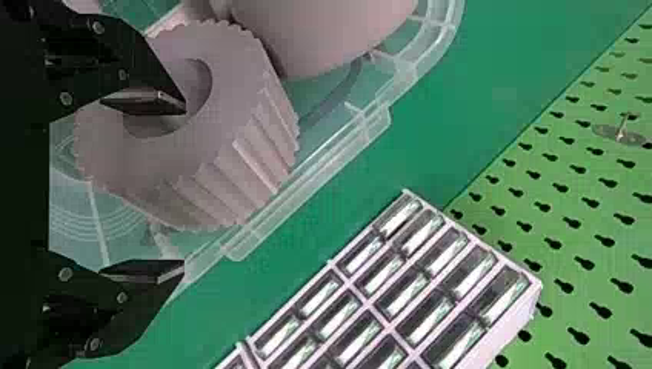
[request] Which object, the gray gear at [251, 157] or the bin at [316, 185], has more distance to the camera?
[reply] bin
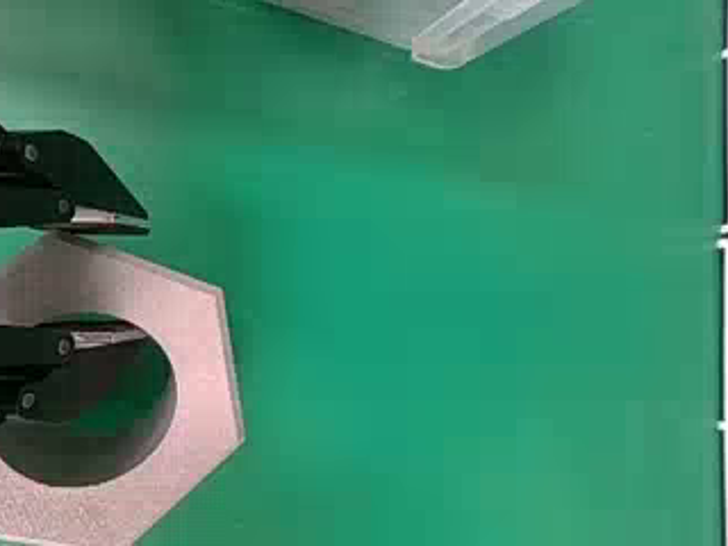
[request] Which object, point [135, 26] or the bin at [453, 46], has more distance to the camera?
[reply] bin at [453, 46]
